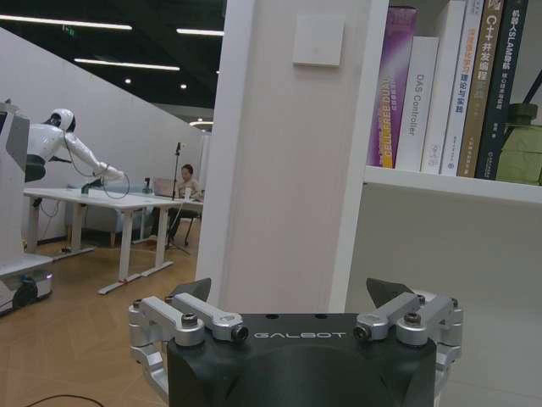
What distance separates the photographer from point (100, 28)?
6127mm

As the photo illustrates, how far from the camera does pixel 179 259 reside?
4.007m

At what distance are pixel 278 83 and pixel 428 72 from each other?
0.953 ft

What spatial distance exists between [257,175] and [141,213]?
167.38 inches

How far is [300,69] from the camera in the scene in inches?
24.27

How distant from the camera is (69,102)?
3.899 metres

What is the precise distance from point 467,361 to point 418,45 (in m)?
0.535

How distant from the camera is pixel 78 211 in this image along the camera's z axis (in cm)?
350.1

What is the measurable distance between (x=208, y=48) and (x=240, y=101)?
617.0 cm

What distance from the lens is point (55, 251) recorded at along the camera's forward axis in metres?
3.564

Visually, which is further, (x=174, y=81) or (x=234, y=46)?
(x=174, y=81)

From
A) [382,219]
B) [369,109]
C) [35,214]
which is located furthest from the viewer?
[35,214]

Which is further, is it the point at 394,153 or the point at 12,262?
the point at 12,262

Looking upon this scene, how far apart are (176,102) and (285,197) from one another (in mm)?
6192

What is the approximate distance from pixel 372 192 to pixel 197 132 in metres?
6.675

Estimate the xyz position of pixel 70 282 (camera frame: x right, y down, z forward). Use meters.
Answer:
(-1.707, 0.640, 2.806)

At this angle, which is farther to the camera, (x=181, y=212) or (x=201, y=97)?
(x=201, y=97)

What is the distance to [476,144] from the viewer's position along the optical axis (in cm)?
39.7

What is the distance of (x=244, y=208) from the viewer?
2.120ft

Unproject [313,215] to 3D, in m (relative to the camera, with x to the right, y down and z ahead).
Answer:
(0.080, 0.015, 0.626)

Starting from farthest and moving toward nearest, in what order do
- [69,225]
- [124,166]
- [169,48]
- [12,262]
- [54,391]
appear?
1. [169,48]
2. [124,166]
3. [69,225]
4. [12,262]
5. [54,391]

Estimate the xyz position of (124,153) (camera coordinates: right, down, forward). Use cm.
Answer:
(-217.9, -81.1, 492.4)

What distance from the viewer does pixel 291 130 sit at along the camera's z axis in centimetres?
62.5
